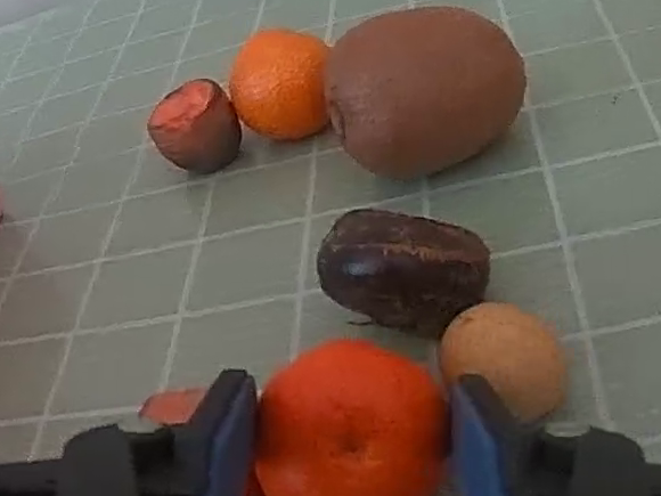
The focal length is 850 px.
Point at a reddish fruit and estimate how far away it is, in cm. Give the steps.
Position in the image: (197, 125)
Edges: (173, 90), (219, 169)
Apparent size = sqrt((219 - 173)^2 + (169 - 90)^2) = 91 px
Actual size ≈ 3.2 cm
Depth = focal length * actual size / apparent size = 850 * 3.2 / 91 = 29.9 cm
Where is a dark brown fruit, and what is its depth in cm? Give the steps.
Position in the image: (405, 270)
Edges: (317, 252), (487, 291)
Apparent size = sqrt((487 - 317)^2 + (291 - 252)^2) = 174 px
Actual size ≈ 4.1 cm
Depth = focal length * actual size / apparent size = 850 * 4.1 / 174 = 20.0 cm
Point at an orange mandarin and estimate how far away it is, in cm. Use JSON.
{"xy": [352, 438], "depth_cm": 13.2}
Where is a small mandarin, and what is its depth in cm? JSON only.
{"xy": [278, 82], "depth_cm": 28.1}
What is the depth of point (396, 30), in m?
0.24
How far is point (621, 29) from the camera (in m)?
0.30
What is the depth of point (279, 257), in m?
0.25
